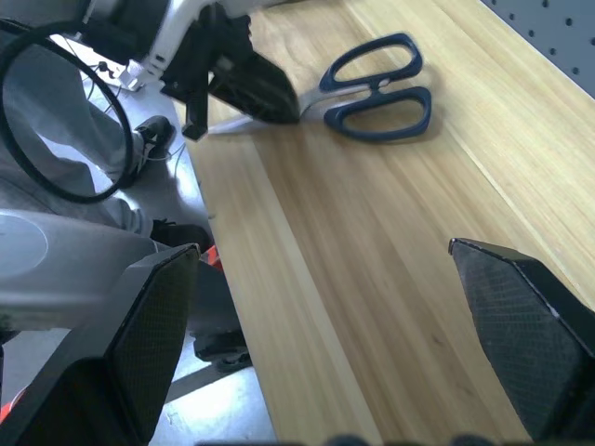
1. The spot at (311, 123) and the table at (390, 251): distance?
Close to 12.4 cm.
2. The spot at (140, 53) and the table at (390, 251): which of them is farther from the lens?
The table at (390, 251) is further away.
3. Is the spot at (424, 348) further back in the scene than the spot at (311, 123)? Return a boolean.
False
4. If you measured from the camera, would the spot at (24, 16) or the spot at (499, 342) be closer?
The spot at (499, 342) sits closer.
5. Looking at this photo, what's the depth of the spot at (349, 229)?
It's about 25.1 cm away.
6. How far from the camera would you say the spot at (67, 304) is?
About 28.6 cm from the camera.
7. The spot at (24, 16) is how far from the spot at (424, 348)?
Roughly 27.3 cm.
